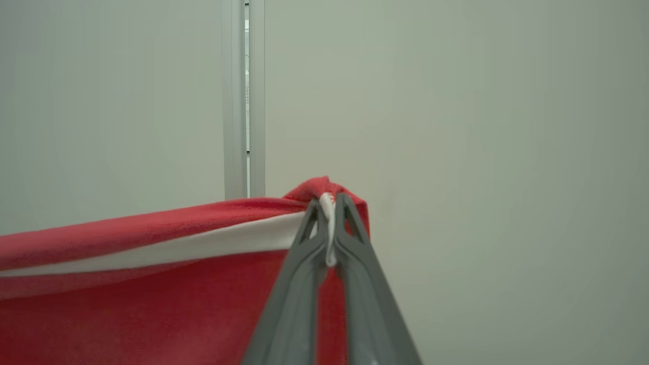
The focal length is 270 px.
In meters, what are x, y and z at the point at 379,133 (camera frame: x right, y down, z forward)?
(0.092, -0.081, 0.449)

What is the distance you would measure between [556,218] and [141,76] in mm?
754

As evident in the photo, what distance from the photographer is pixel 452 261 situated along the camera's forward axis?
43.4 cm

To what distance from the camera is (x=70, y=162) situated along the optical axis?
1.771 ft

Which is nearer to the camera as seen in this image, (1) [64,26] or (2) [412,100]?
(2) [412,100]

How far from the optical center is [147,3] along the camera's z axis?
48.8 centimetres

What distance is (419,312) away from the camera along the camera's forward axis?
44.4 centimetres

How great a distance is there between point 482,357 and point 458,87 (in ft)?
1.421

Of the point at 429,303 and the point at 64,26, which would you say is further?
the point at 64,26

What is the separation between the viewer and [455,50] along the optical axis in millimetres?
424

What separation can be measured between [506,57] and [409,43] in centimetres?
14.8

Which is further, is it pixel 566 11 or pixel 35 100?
pixel 35 100

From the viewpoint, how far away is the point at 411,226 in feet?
1.456

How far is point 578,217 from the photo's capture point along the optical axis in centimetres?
40.1

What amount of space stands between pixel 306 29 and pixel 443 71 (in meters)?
0.239

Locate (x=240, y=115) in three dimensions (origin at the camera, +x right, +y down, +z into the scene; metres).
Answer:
(-0.151, -0.121, 0.487)

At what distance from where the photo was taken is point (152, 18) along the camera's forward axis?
0.490 m

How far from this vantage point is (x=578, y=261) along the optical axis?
0.402 metres

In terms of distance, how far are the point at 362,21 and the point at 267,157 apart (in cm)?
28.0

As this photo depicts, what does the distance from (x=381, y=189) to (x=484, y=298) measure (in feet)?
0.769

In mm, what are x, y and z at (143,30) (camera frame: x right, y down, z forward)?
(-342, -288, 495)
